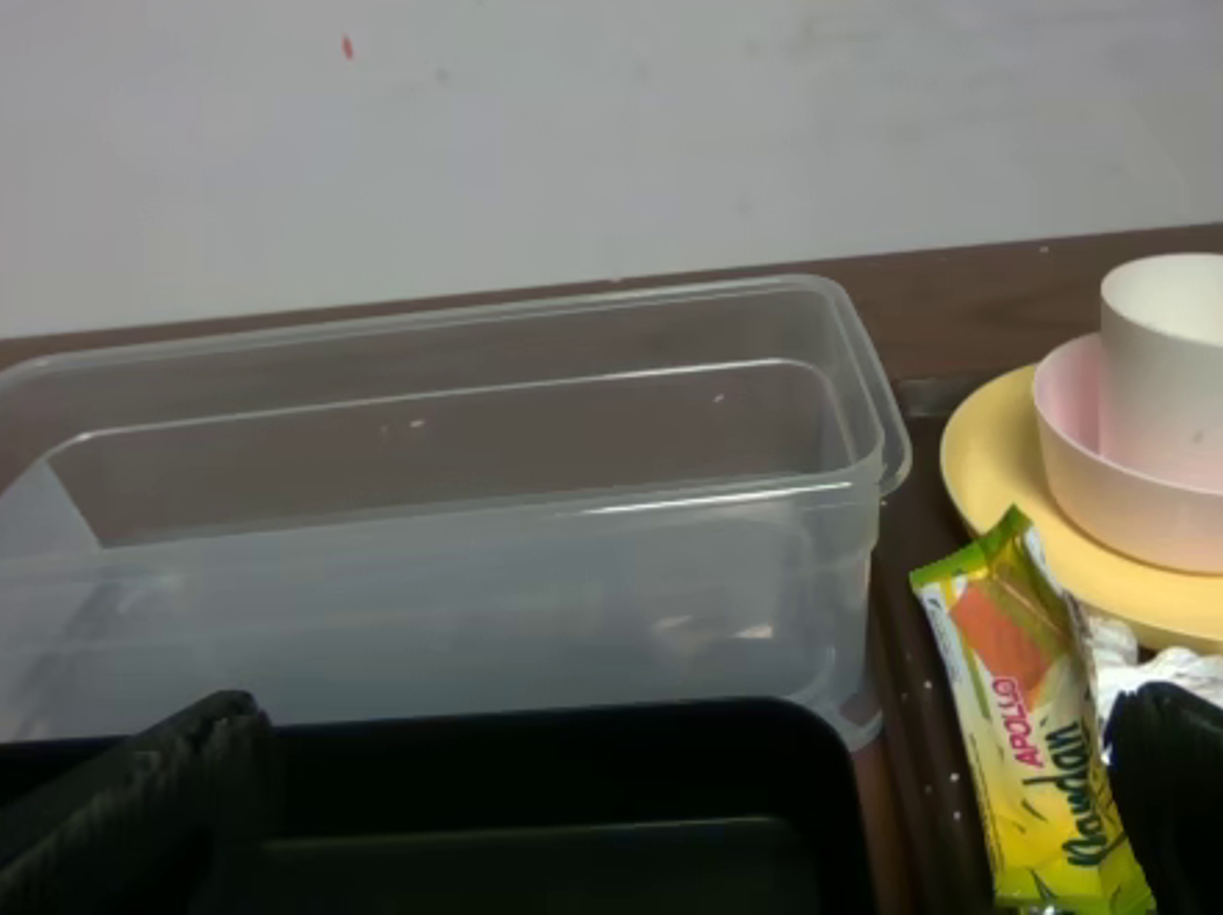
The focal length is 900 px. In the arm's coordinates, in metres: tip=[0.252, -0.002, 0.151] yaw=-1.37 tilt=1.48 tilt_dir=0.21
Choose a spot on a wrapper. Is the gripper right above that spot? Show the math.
Wrapper: at (1030, 722)
Spot straight below the gripper: below the image
Gap right in the image ~ 0.091 m
Gap up in the image ~ 0.115 m
Image right, in the arm's axes = (cos(yaw), sin(yaw)) = (cos(-1.37), sin(-1.37)) = (0.199, -0.980)
Image up, in the arm's axes = (-sin(yaw), cos(yaw)) = (0.980, 0.199)
Move = gap right * image right + gap up * image up = 0.091 * (0.199, -0.980) + 0.115 * (0.980, 0.199) = (0.131, -0.066) m
Goal = tip + move = (0.252, -0.002) + (0.131, -0.066) = (0.383, -0.068) m
Distance to move = sqrt(0.131**2 + (-0.066)**2) = 0.147 m
Lined up (within 0.02 m)? 0.147 >= 0.02, so no
